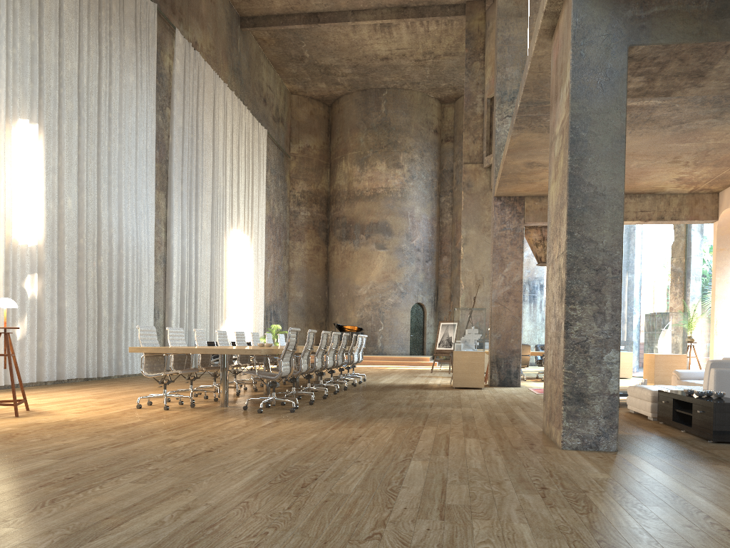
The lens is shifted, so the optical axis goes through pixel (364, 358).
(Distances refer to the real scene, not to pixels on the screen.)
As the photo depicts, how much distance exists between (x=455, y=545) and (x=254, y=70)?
22.9 metres

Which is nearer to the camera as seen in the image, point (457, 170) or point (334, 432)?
point (334, 432)

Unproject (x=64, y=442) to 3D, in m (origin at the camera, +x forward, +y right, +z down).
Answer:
(5.14, -2.46, 0.68)

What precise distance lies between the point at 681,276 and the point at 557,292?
12591mm

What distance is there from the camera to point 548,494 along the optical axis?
360 centimetres

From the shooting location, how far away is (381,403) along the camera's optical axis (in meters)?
8.85

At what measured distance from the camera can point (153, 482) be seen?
12.2 feet

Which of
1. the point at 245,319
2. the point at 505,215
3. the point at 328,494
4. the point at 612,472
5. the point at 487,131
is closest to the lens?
the point at 328,494

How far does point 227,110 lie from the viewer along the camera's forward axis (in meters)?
19.2

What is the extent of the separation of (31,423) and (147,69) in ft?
36.2

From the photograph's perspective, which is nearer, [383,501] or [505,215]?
[383,501]

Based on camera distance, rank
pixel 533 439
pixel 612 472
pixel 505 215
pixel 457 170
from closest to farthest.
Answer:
pixel 612 472, pixel 533 439, pixel 505 215, pixel 457 170

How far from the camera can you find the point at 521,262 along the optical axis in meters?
12.6

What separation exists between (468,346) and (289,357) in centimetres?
1827

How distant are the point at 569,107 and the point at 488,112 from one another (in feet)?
50.5

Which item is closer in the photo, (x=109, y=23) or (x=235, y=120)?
(x=109, y=23)

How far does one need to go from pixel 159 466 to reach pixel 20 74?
29.9ft

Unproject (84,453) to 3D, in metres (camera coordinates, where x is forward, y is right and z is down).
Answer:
(4.64, -2.08, 0.70)

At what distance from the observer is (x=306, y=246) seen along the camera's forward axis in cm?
2764

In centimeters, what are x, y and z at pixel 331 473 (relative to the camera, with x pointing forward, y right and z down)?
(407, -22, 74)

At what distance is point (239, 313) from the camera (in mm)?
20771

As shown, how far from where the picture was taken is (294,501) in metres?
3.35

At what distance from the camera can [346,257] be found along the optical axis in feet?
89.0
